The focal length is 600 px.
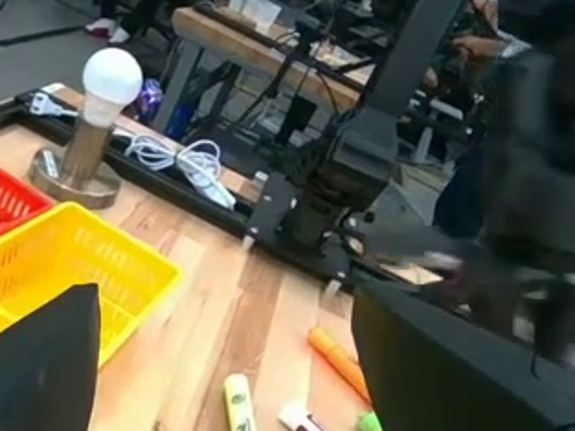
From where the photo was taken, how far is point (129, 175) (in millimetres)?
681

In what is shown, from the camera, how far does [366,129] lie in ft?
2.088

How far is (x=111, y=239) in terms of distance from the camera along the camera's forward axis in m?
0.464

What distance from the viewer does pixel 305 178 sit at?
0.673 m

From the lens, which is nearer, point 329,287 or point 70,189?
point 70,189

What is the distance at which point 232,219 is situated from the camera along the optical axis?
26.97 inches

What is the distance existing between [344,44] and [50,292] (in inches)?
80.18

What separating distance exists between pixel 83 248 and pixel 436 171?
3.270 meters

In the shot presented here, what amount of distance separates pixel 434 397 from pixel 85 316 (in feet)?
0.166

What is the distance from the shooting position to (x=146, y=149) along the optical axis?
2.400 feet

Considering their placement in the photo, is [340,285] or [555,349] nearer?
[555,349]

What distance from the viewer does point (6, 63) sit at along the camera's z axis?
317.1cm

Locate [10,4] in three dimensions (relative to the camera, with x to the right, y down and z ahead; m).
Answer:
(-2.077, -1.595, 4.157)

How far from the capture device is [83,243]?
18.38 inches

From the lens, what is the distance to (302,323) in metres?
0.597

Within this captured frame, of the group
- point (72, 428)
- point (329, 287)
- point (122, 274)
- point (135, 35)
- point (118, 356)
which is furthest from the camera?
point (135, 35)

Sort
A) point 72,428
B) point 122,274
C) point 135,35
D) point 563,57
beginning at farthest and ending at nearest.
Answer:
1. point 135,35
2. point 122,274
3. point 563,57
4. point 72,428

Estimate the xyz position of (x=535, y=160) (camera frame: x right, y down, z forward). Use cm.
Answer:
(12.8, -2.9, 34.2)

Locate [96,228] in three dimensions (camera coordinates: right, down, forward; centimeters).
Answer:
(-15.5, 1.1, 46.4)

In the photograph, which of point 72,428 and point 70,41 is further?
point 70,41

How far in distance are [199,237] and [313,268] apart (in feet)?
0.433

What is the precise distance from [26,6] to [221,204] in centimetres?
439.3

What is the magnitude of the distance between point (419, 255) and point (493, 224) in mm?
43
